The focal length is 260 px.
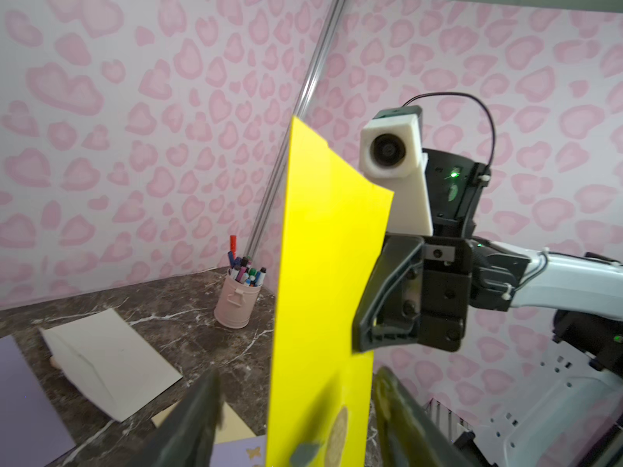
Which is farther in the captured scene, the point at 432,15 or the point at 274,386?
the point at 432,15

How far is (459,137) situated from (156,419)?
868 millimetres

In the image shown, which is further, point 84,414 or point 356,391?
point 84,414

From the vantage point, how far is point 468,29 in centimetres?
70.1

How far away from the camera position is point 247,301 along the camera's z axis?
2.049ft

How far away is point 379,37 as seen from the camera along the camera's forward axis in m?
0.799

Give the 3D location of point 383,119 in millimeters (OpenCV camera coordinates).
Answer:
(46, -69, 171)

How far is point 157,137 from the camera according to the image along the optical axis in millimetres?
557

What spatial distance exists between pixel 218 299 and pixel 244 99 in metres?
0.522

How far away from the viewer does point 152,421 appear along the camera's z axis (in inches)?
14.96

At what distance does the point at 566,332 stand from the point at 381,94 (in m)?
0.679

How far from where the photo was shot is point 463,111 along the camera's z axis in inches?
28.00

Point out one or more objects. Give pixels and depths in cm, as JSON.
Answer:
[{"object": "yellow envelope", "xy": [327, 259], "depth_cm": 9.3}]

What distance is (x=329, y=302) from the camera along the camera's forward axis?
0.323 feet

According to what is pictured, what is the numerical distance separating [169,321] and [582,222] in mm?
939

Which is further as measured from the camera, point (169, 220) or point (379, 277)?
point (169, 220)

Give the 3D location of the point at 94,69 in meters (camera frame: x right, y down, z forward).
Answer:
(-0.374, -0.263, 0.426)

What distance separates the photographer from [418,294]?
17.6 cm
